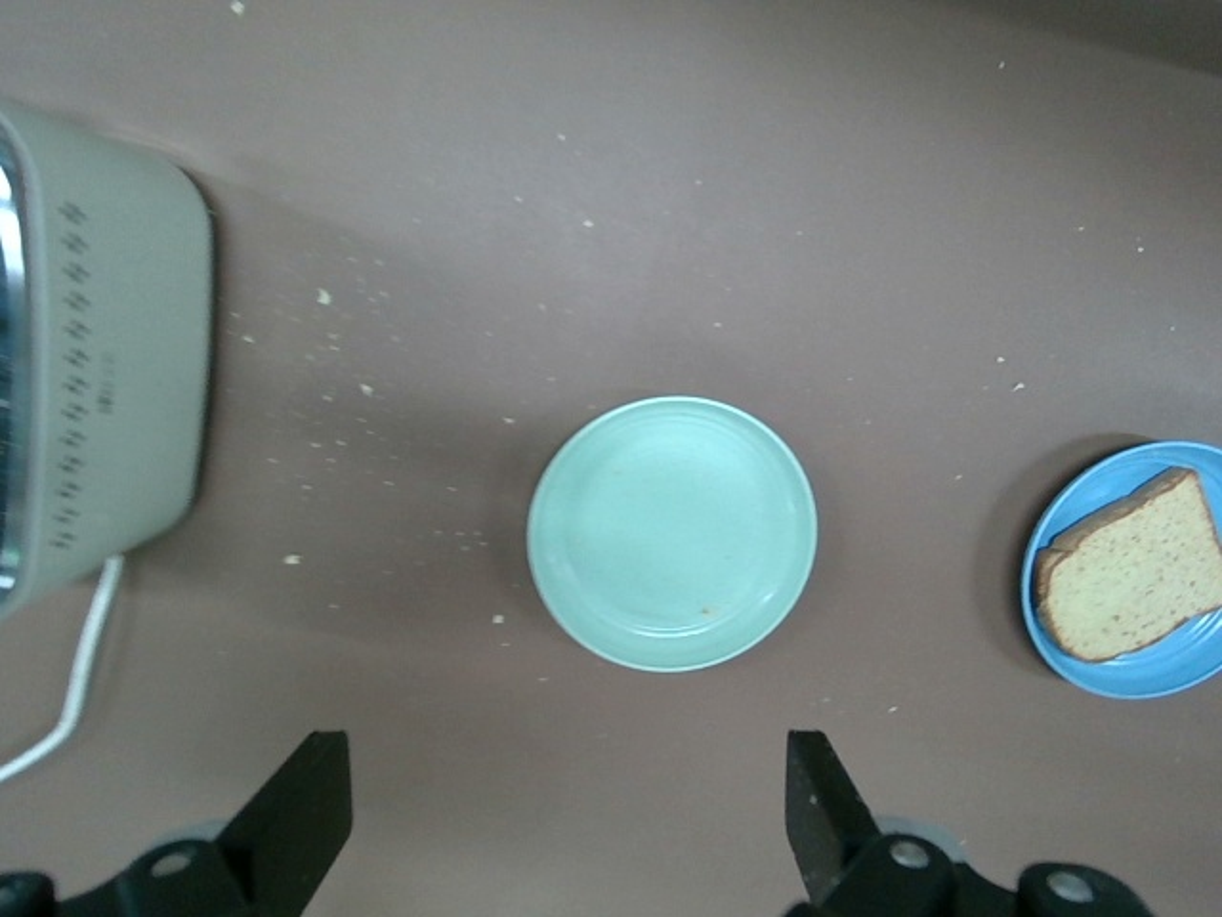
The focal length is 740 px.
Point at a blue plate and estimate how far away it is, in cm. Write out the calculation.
Position in the image: (673, 526)
Edge pixels: (527, 534), (816, 534)
Span in the image = 816 - 527 = 289 px
Real span ≈ 20.2 cm
Distance = focal length * real span / span in the image = 740 * 20.2 / 289 = 51.7 cm
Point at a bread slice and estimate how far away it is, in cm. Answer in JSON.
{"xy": [1121, 577], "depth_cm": 53.5}
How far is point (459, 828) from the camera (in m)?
0.576
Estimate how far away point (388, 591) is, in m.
0.532
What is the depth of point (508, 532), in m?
0.528
